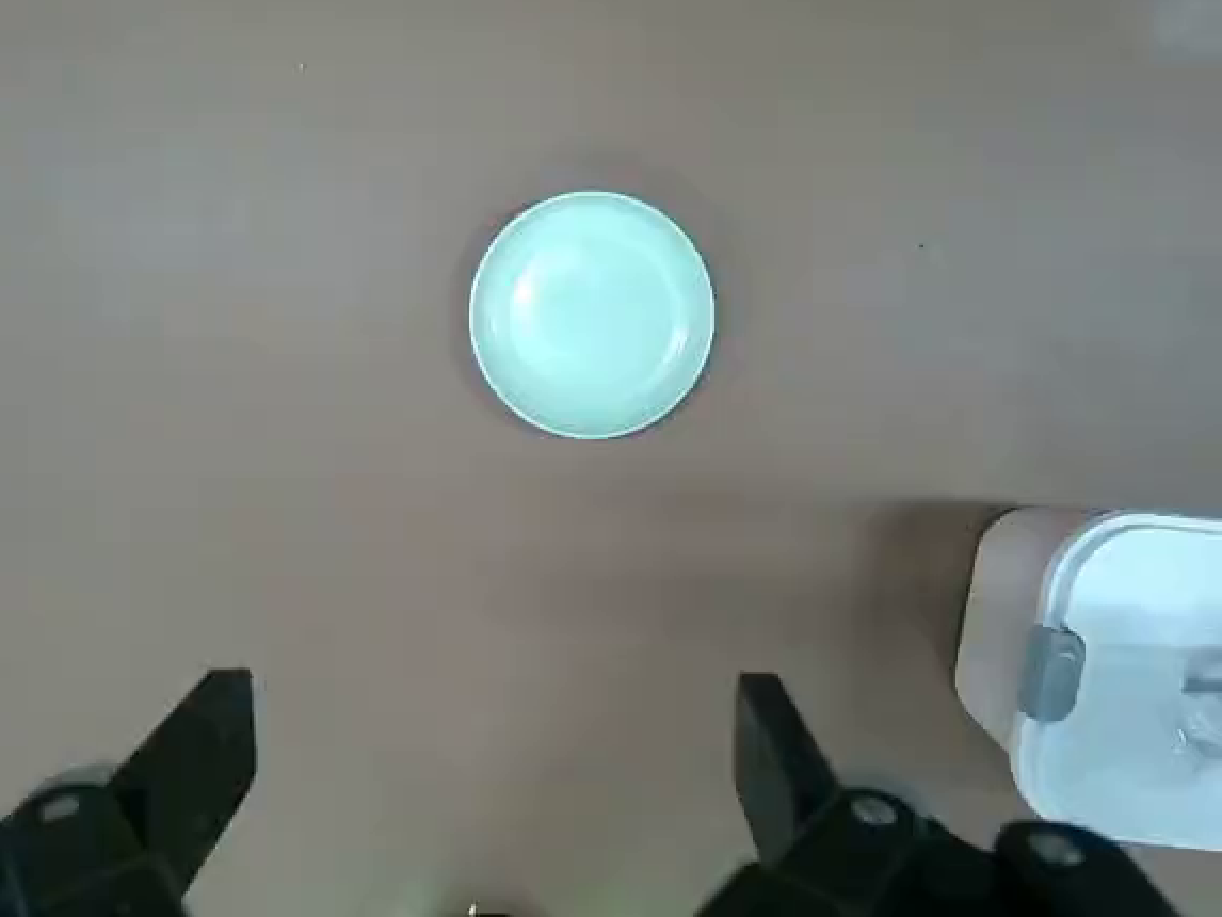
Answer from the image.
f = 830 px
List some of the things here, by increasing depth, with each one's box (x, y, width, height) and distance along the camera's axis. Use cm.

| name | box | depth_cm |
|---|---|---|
| white plastic container | [955, 510, 267, 341] | 58.3 |
| light green plate | [469, 192, 245, 247] | 68.3 |

